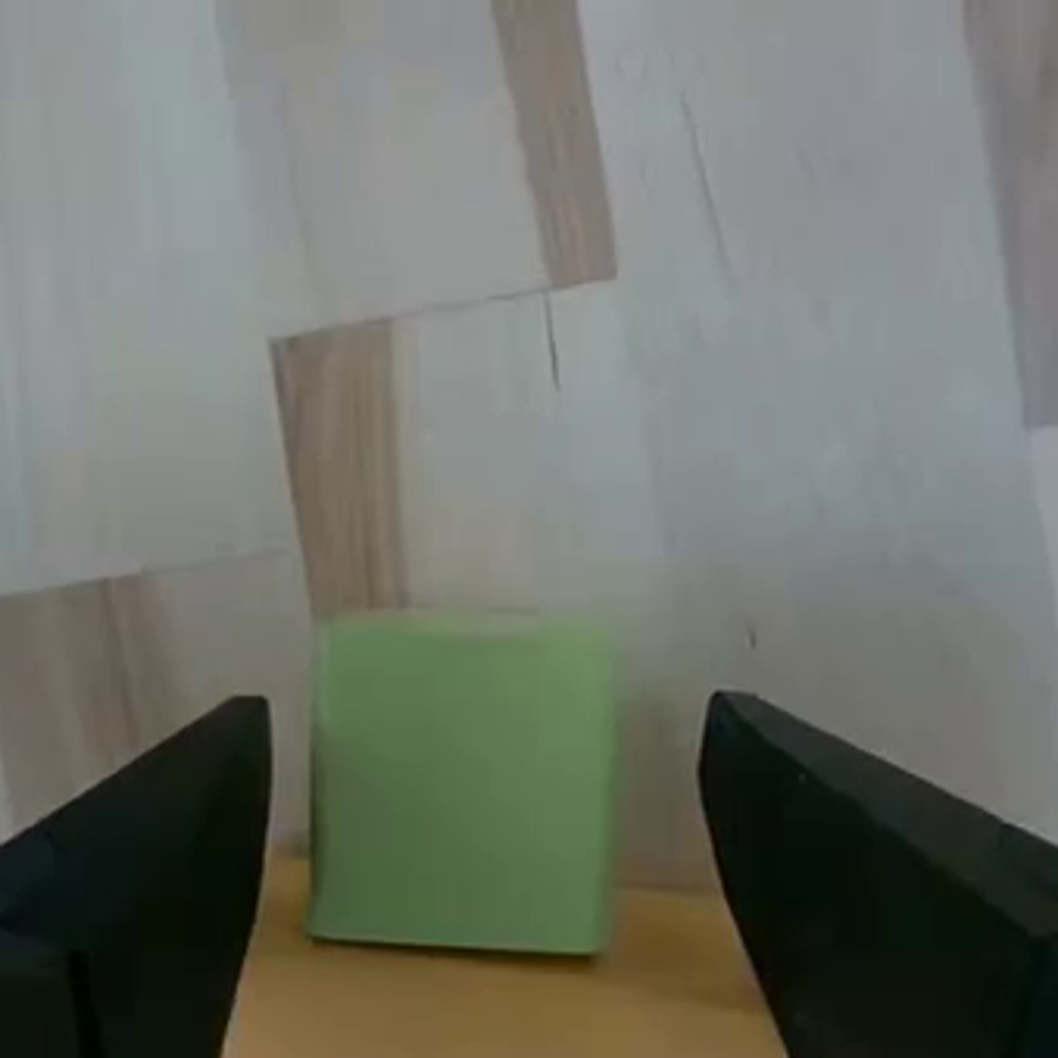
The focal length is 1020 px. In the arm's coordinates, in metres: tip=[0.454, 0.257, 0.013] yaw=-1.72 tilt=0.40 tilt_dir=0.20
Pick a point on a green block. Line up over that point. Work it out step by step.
Green block: pixel (463, 775)
Spot straight below the gripper: (492, 741)
Error right in the picture ≈ -0.001 m
Error up in the picture ≈ 0.000 m
Picture right, in the arm's axes = (cos(yaw), sin(yaw)) = (cos(-1.72), sin(-1.72)) = (-0.149, -0.989)
Picture up, in the arm's axes = (-sin(yaw), cos(yaw)) = (0.989, -0.149)
Move = error right × picture right + error up × picture up = -0.001 × (-0.149, -0.989) + 0.000 × (0.989, -0.149) = (0.000, 0.001) m
New position = tip + move = (0.454, 0.257) + (0.000, 0.001) = (0.454, 0.258) m
Distance to move = √(0.000² + 0.001²) = 0.001 m
Lined up already (within 0.02 m)? 0.001 < 0.02, so yes
